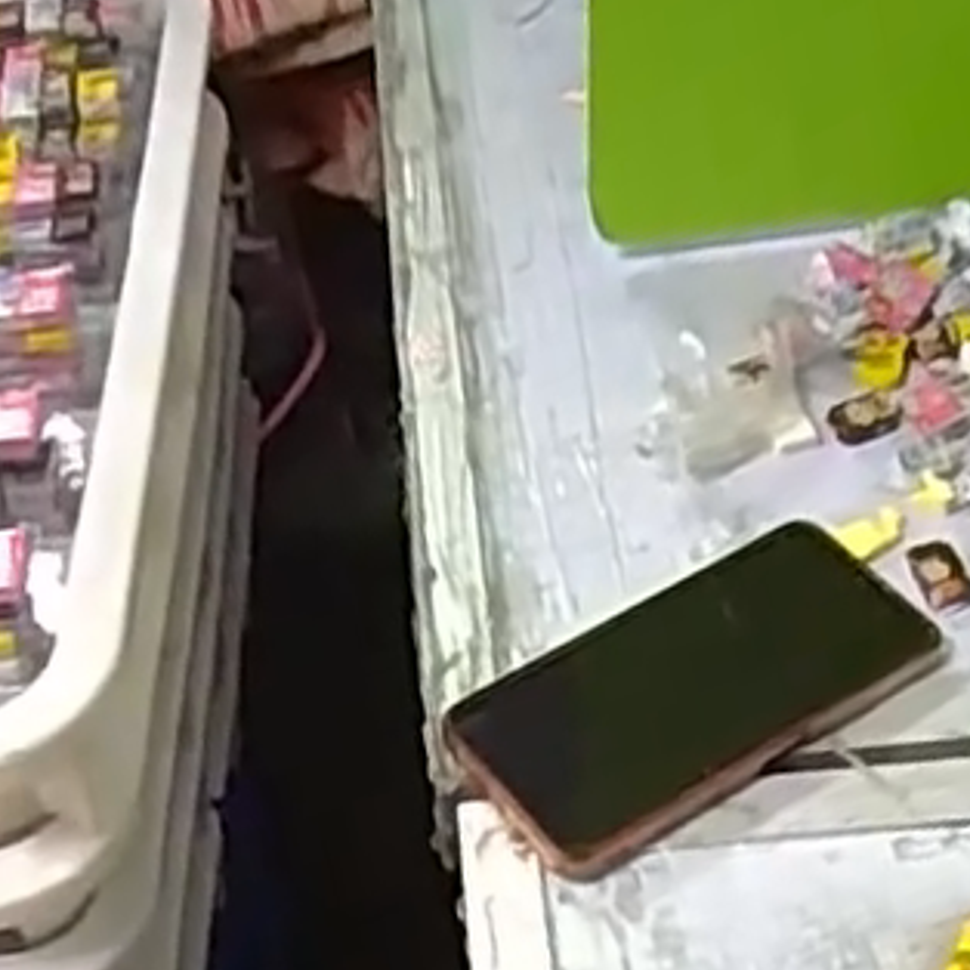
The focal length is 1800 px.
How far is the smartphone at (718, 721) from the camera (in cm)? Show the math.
Edges: (498, 812), (883, 580)
Physical size parallel to the image plane ≈ 15.5 cm
Apparent size = √((883 - 498)² + (812 - 580)²) = 449 px
Depth = focal length · physical size / apparent size = 1800 · 15.5 / 449 = 62.1 cm
